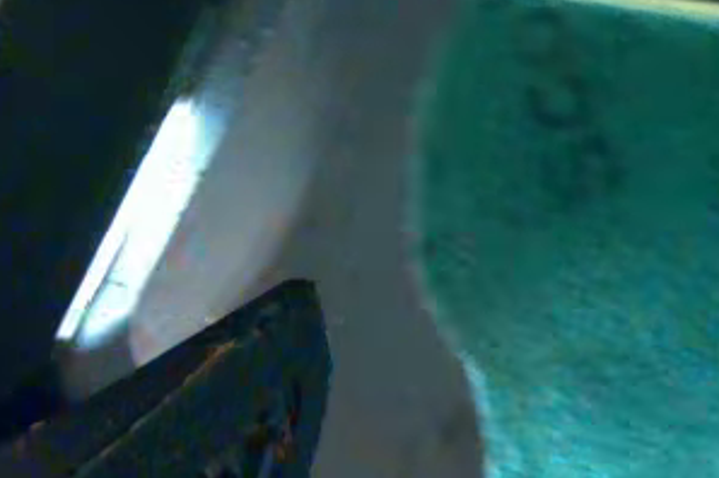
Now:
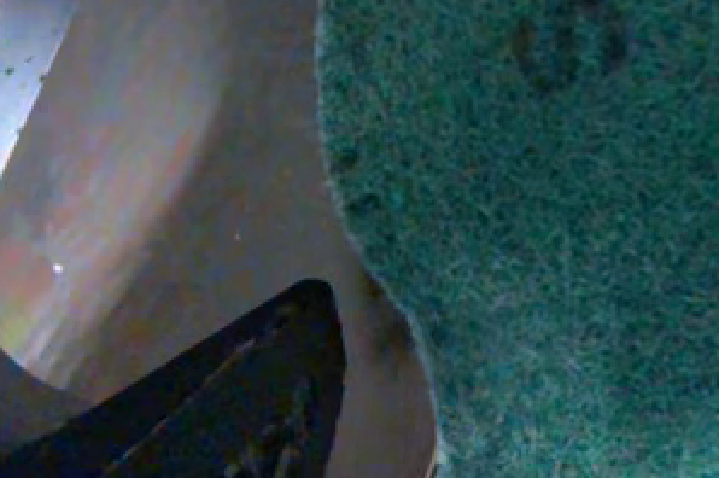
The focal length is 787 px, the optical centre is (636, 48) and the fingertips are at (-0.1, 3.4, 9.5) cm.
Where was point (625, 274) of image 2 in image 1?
[624, 338]
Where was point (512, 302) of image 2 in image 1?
[543, 357]
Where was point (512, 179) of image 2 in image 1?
[543, 267]
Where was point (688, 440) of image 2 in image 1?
[676, 472]
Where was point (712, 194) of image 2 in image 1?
[686, 280]
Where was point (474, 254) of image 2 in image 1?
[517, 321]
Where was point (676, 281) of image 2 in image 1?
[662, 344]
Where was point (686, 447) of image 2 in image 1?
[674, 476]
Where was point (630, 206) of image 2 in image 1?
[627, 288]
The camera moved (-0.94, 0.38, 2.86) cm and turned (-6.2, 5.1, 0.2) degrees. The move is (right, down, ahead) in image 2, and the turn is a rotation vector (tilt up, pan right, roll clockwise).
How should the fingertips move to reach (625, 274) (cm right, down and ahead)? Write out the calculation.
In image 1: (624, 338)
Lens distortion: small
With the camera's turn undone = (624, 338) rotated by (6.2, -5.1, -0.2) degrees = (556, 246)
Parallax in x = 556 - 625 = -69 px
Pixels from centre = 556 - 636 = -80 px
Depth = (focal length * move right - pixels from centre * move ahead) / parallax = (787 * (-0.94) - (-80) * 2.86) / (-69) = (-739.78 - (-228.8)) / (-69) = -510.98 / (-69) = 7.4 cm
Right of the camera = (x - centre x) * depth / focal length = (625 - 636) * 7.4 / 787 = -0.1 cm
Down from the camera = (y - centre y) * depth / focal length = (274 - 48) * 7.4 / 787 = 2.1 cm
From the fingertips = (right, down, depth) - fingertips = (-0.1, 2.1, 7.4) - (-0.1, 3.4, 9.5) = (0.0, -1.3, -2.1) cm
Between the fingers? no
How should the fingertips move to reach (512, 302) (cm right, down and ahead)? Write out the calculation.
In image 1: (543, 357)
Lens distortion: small
With the camera's turn undone = (543, 357) rotated by (6.2, -5.1, -0.2) degrees = (477, 266)
Parallax in y = 266 - 302 = -36 px
Pixels from centre = 266 - 48 = 218 px
Depth = (focal length * move down - pixels from centre * move ahead) / parallax = (787 * 0.38 - 218 * 2.86) / (-36) = (299.06 - 623.48) / (-36) = -324.42 / (-36) = 9.0 cm
Right of the camera = (x - centre x) * depth / focal length = (512 - 636) * 9.0 / 787 = -1.4 cm
Down from the camera = (y - centre y) * depth / focal length = (302 - 48) * 9.0 / 787 = 2.9 cm
From the fingertips = (right, down, depth) - fingertips = (-1.4, 2.9, 9.0) - (-0.1, 3.4, 9.5) = (-1.3, -0.5, -0.5) cm
Between the fingers? yes
